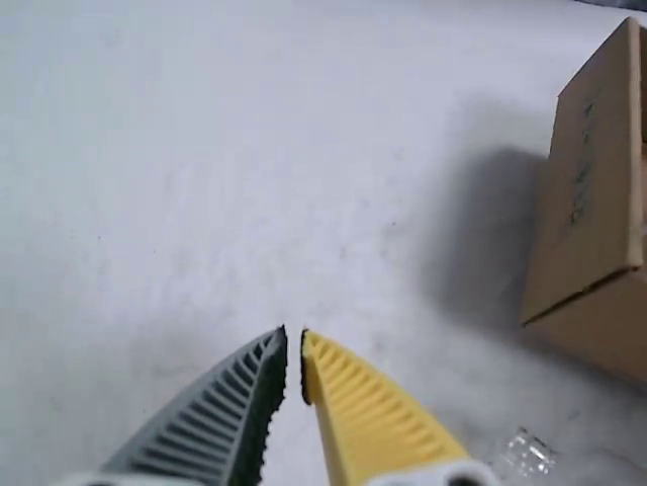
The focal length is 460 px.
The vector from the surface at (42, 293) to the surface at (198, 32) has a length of 0.20 m.
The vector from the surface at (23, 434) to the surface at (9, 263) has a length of 0.08 m.
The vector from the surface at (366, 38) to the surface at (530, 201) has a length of 0.16 m.
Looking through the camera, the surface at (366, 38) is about 0.32 m away.
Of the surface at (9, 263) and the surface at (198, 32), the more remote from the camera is the surface at (198, 32).
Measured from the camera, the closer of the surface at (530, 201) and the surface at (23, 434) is the surface at (23, 434).
